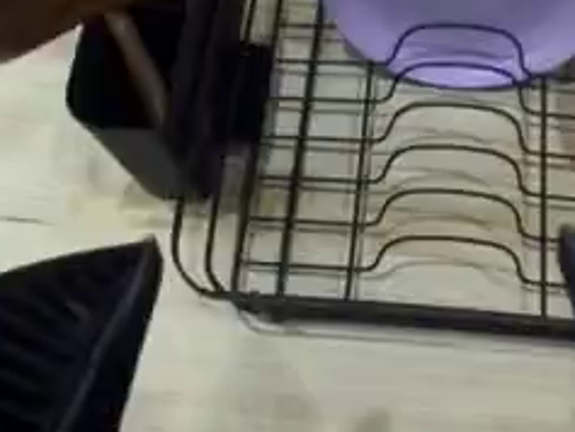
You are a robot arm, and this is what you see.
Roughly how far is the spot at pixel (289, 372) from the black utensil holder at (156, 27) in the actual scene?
~20.1 centimeters
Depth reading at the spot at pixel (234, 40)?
~51.8 centimeters
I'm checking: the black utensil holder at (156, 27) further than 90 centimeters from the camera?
No
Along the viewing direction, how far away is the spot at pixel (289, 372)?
~49.8 centimeters
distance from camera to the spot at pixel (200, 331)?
~51.2 centimeters
